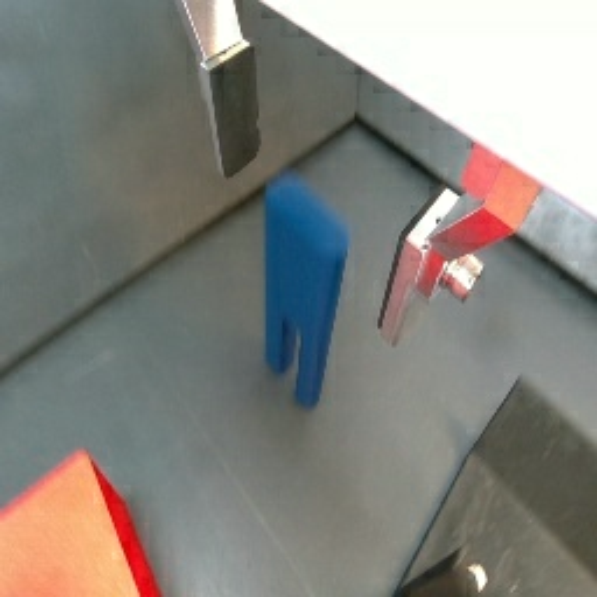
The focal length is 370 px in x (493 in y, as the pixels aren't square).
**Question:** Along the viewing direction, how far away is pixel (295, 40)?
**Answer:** 0.307 m

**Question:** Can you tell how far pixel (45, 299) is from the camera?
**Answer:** 0.217 m

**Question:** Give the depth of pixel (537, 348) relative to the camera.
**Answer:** 0.245 m

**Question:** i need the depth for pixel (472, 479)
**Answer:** 0.193 m

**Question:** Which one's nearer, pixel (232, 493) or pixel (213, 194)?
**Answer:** pixel (232, 493)

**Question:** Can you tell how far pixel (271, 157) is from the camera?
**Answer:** 0.299 m

